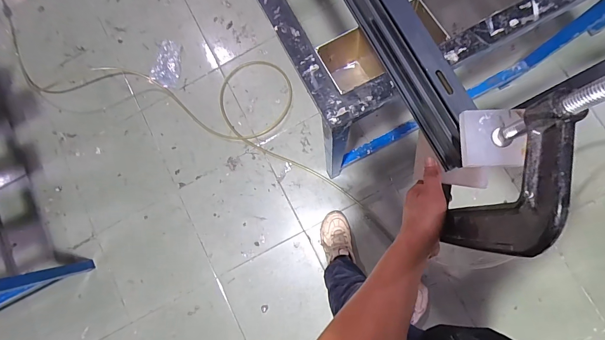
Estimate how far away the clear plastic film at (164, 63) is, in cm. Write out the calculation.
Edges: (166, 39), (166, 87)
Real span: about 21.4 cm
Apparent span = 87 - 39 = 48 px
Focal length: about 320 px
Distance = focal length * real span / apparent span = 320 * 21.4 / 48 = 142.7 cm
